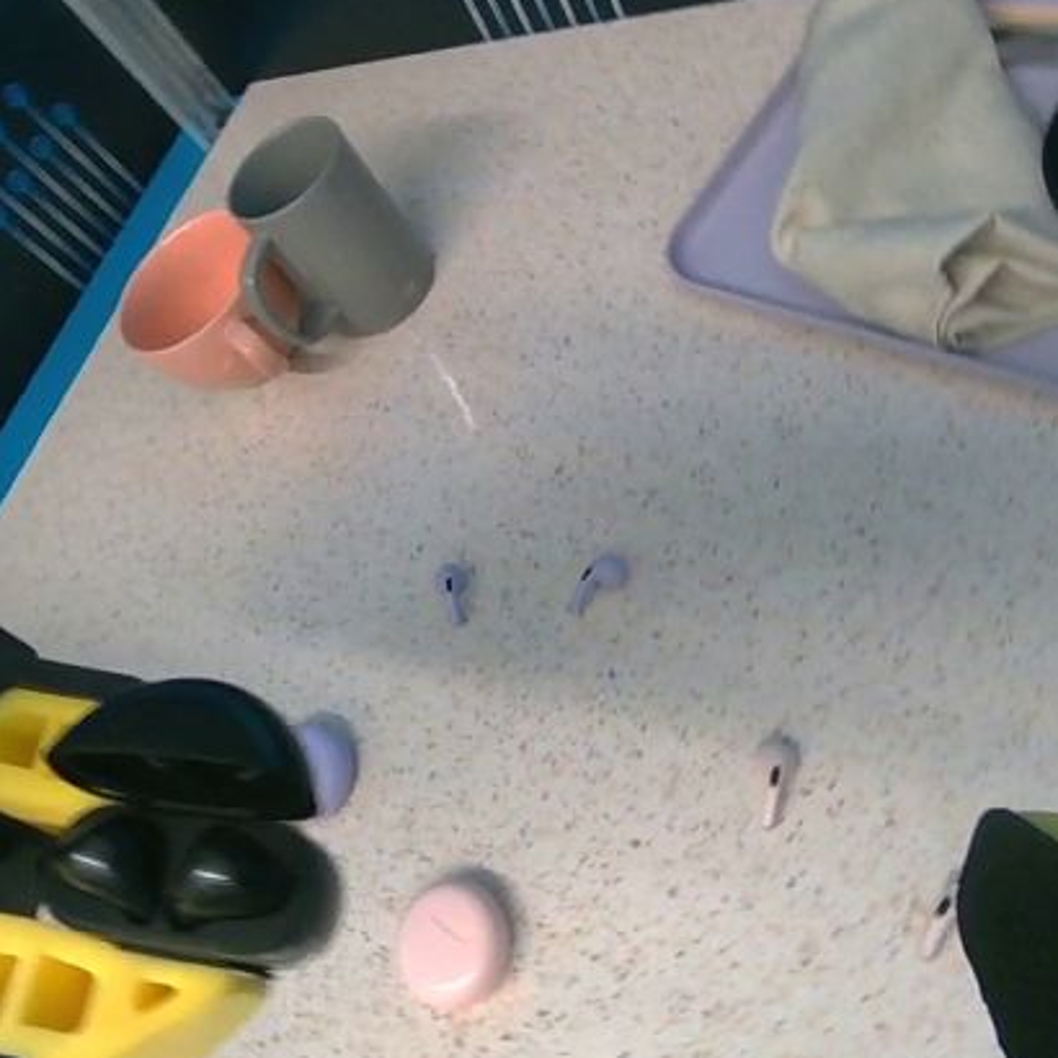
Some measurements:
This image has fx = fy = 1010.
If this photo were turned upside down, which would then appear lower in it: the tiny lilac earbud at column 610, row 574 or the grey mug? the grey mug
Cutting the photo along a vertical line between the tiny lilac earbud at column 610, row 574 and the orange cup, which half, left or right, would the orange cup end up in? left
Would the grey mug survive a crop that discards the right half of the image? yes
Which side of the grey mug is the inner side, facing the tiny lilac earbud at column 610, row 574, in the image, right or left? right
If two balls were rolled at equal speed straight from the camera, one to the orange cup and one to the tiny lilac earbud at column 610, row 574, which object would be hit first, the orange cup or the tiny lilac earbud at column 610, row 574? the tiny lilac earbud
